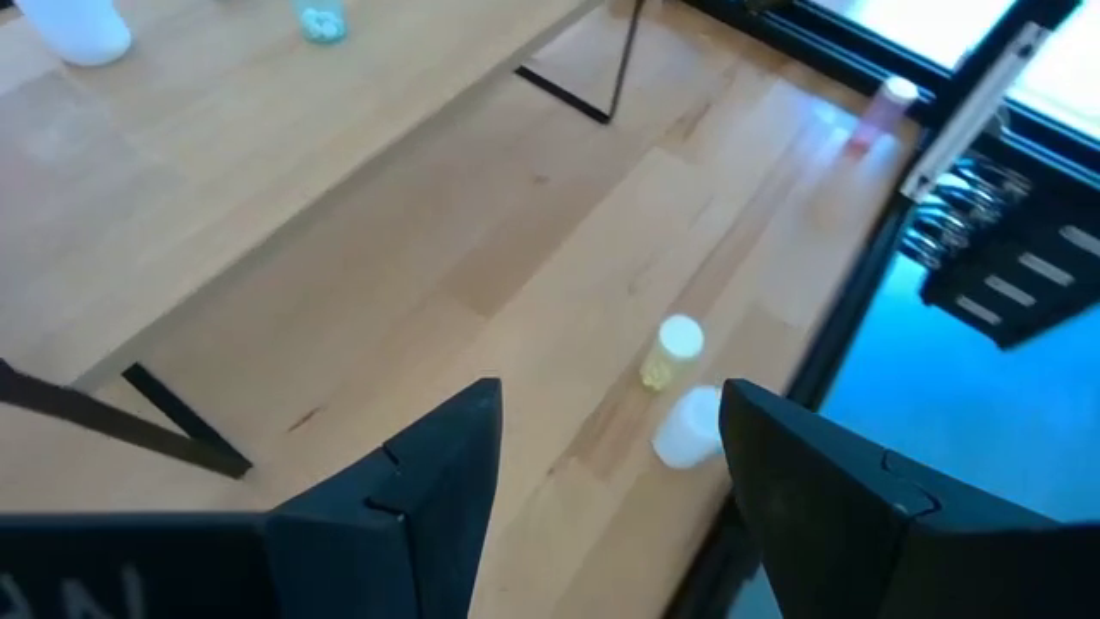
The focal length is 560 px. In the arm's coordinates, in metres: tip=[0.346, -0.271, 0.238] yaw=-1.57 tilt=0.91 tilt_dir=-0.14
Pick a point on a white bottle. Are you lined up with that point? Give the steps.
White bottle: pixel (81, 28)
Where the gripper would land, going straight down: (497, 567)
Gap right in the picture ≈ -0.216 m
Gap up in the picture ≈ 0.200 m
Picture right, in the arm's axes = (cos(yaw), sin(yaw)) = (cos(-1.57), sin(-1.57)) = (0.001, -1.000)
Picture up, in the arm's axes = (-sin(yaw), cos(yaw)) = (1.000, 0.001)
Move = gap right · picture right + gap up · picture up = -0.216 · (0.001, -1.000) + 0.200 · (1.000, 0.001) = (0.200, 0.216) m
Goal = tip + move = (0.346, -0.271) + (0.200, 0.216) = (0.546, -0.055) m
Distance to move = √(0.200² + 0.216²) = 0.294 m
Lined up (within 0.02 m)? 0.294 ≥ 0.02, so no
